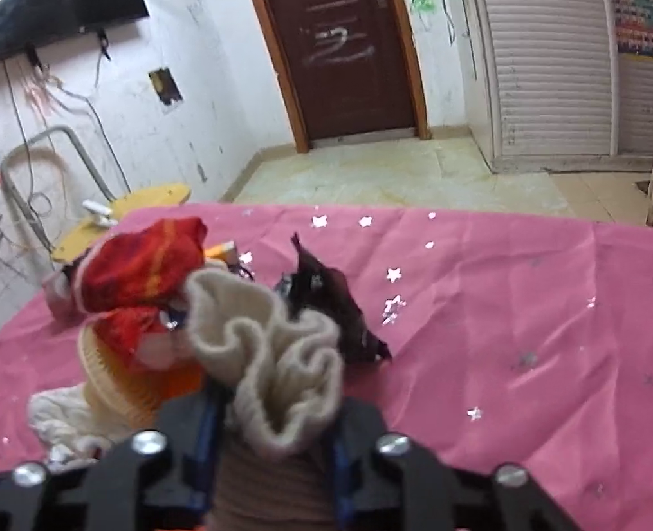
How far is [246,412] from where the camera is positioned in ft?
0.28

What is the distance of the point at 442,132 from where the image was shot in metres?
2.43

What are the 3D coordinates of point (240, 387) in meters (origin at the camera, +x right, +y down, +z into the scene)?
(-0.020, 0.029, 0.090)

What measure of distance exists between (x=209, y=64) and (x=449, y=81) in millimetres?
1474

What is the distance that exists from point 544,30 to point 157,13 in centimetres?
188.2

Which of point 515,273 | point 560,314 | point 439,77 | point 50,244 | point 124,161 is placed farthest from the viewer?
point 439,77

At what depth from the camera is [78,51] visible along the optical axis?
1.09 m

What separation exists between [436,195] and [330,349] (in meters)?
1.87

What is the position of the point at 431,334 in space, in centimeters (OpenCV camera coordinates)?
(5.5, 3.5, 20.0)

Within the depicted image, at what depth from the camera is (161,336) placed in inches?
6.13

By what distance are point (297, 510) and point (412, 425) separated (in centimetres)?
8.0

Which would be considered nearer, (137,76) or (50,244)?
(50,244)

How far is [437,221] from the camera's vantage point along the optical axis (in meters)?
0.28

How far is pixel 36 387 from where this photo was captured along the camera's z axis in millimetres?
213

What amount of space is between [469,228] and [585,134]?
2.01m

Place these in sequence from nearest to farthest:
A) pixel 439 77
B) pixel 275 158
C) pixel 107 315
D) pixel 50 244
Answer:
pixel 107 315, pixel 50 244, pixel 439 77, pixel 275 158

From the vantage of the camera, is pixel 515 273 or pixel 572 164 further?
pixel 572 164

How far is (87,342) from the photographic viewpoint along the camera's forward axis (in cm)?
15.7

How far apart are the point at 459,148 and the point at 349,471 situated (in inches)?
96.24

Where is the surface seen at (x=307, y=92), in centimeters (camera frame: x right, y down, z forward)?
(-10.0, -114.5, 245.2)

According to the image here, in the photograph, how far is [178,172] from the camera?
1764 millimetres

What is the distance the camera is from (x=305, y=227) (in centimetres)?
31.0

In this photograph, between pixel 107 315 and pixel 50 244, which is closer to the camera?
pixel 107 315
